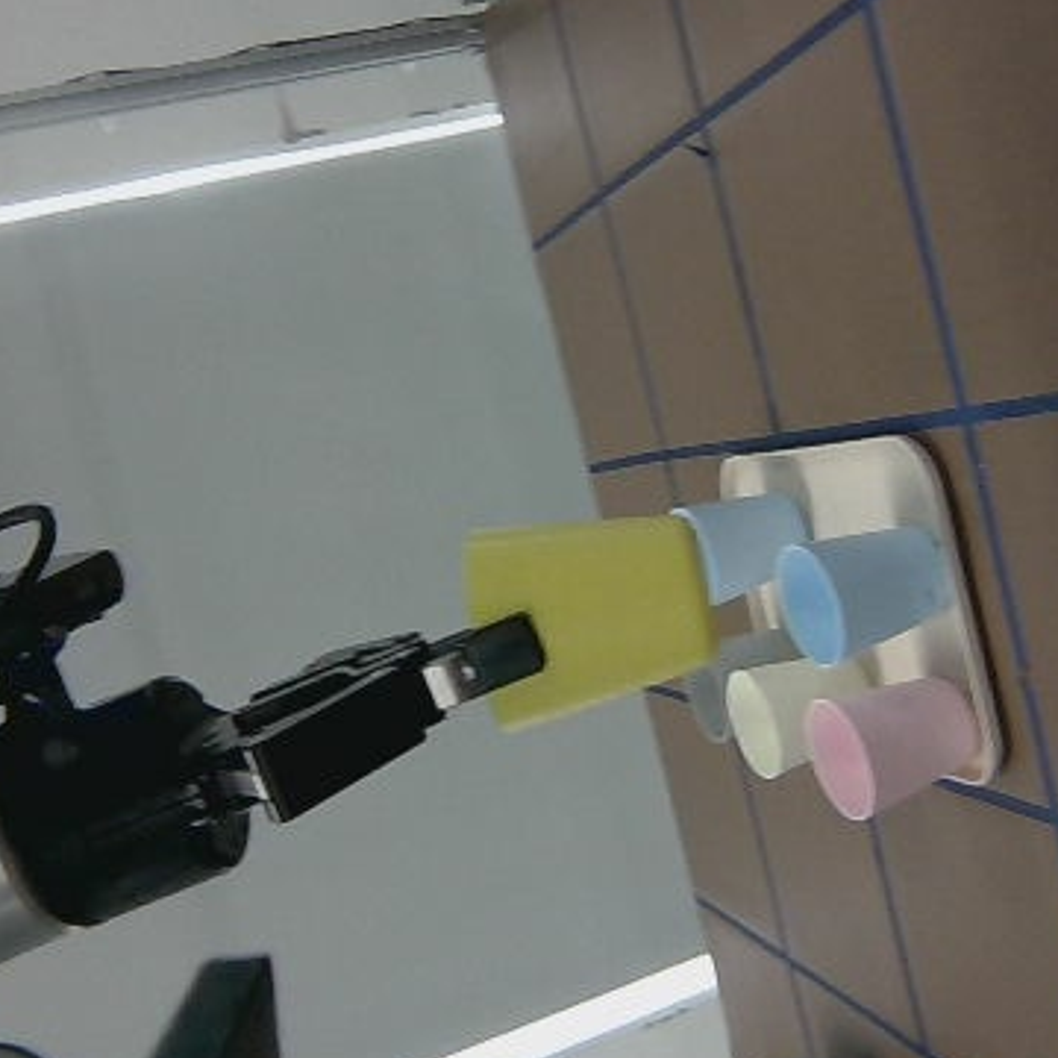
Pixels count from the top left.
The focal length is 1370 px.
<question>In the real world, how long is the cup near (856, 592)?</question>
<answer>about 10.2 centimetres</answer>
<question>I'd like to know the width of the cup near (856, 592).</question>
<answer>about 6.2 centimetres</answer>
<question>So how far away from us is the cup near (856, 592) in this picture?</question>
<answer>about 78.6 centimetres</answer>
